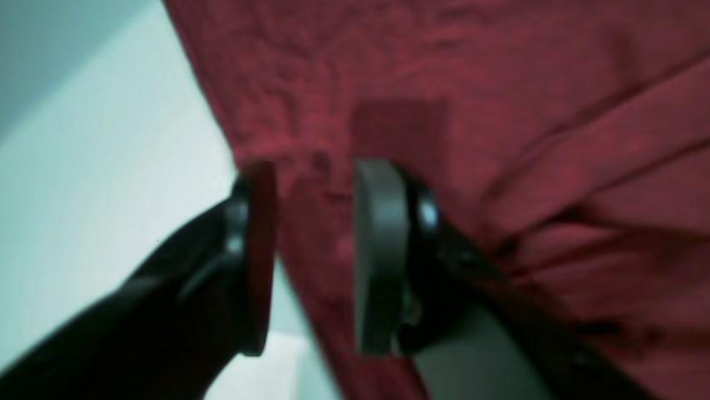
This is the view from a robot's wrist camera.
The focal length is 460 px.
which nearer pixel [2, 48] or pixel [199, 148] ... pixel [199, 148]
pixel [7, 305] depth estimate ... 279 mm
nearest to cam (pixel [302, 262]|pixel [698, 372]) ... pixel [698, 372]
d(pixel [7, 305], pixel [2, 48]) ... 181 mm
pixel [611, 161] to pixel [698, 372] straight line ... 69 mm
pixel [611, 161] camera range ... 154 mm
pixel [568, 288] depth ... 155 mm
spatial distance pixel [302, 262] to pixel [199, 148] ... 84 mm
